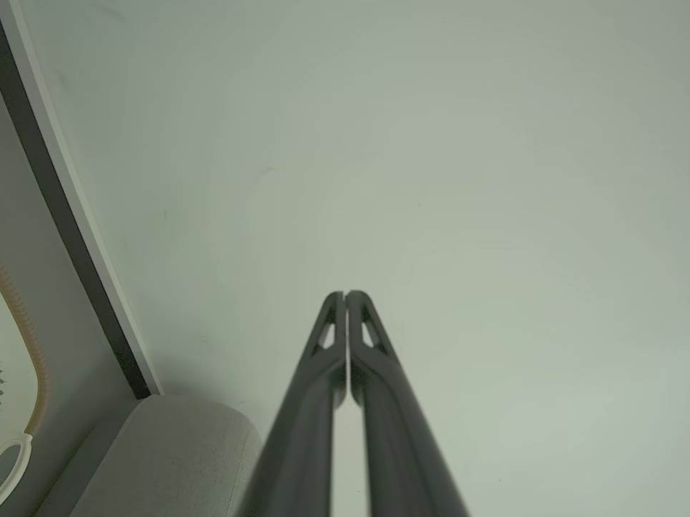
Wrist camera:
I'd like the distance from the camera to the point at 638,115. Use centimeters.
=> 49.6
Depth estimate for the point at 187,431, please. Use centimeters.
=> 61.8
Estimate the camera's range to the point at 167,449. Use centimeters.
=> 58.4
